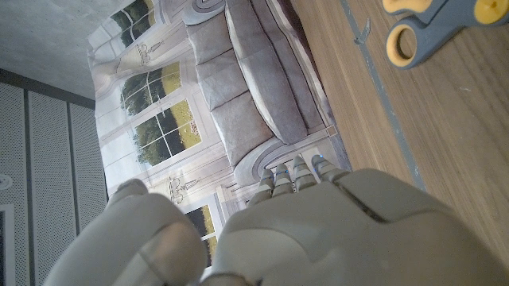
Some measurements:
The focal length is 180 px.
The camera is 13.3 cm above the table.
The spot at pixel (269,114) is 17.6 cm above the table.
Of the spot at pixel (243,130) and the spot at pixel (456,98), the spot at pixel (243,130) is higher.
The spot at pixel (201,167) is 44.6 cm above the table.
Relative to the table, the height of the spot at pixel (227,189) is 36.7 cm.
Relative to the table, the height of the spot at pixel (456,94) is 0.0 cm.
